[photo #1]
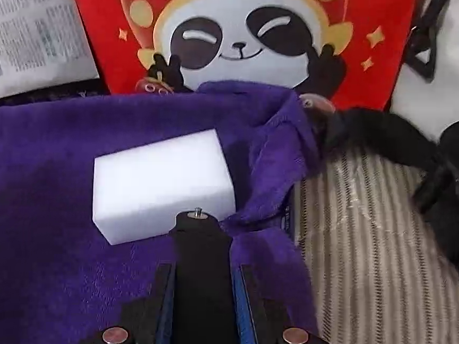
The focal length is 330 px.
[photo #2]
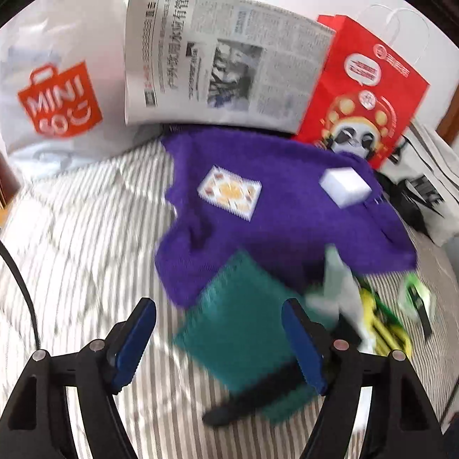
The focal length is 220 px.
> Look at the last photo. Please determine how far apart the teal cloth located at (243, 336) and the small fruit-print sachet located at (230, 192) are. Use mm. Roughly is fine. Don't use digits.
One hundred sixty-six millimetres.
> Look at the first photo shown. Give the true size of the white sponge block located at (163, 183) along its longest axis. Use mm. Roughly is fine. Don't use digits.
Eighty millimetres.
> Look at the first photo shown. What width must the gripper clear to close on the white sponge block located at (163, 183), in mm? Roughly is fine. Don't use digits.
Fifty-four millimetres.
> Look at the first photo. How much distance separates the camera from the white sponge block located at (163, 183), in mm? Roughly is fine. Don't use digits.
One hundred eighty-two millimetres.
